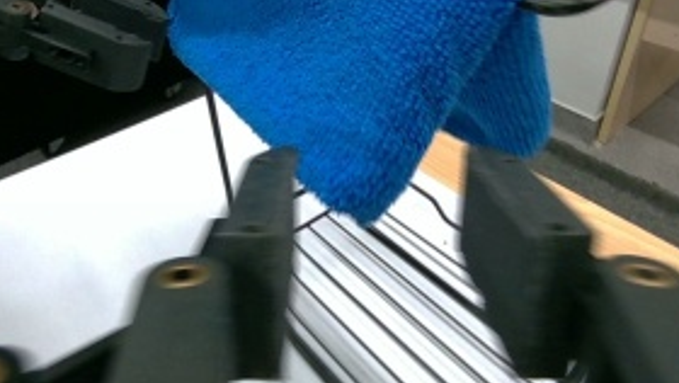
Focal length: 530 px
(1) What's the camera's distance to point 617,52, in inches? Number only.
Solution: 51.0
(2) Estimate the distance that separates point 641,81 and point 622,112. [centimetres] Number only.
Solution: 9.7
